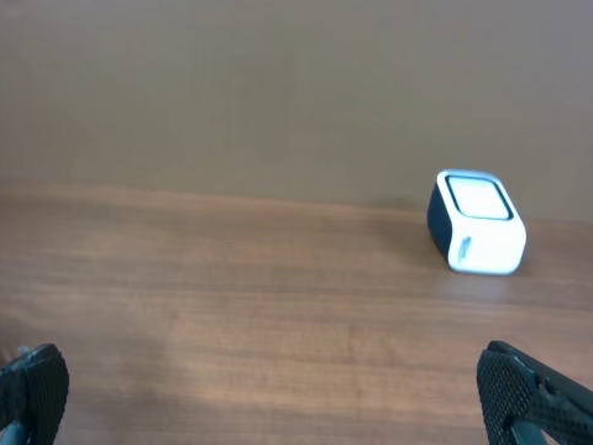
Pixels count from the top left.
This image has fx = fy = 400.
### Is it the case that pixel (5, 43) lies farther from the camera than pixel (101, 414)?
yes

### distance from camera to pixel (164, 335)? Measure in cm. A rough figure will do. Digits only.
35

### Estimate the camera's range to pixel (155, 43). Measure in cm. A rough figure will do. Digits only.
52

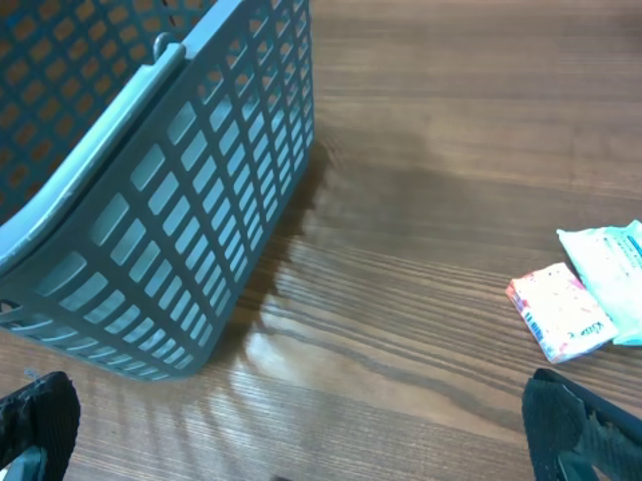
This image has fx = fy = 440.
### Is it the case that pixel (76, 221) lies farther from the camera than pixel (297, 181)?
no

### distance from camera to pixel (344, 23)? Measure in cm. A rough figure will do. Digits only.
72

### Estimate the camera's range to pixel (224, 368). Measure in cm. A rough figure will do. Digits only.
42

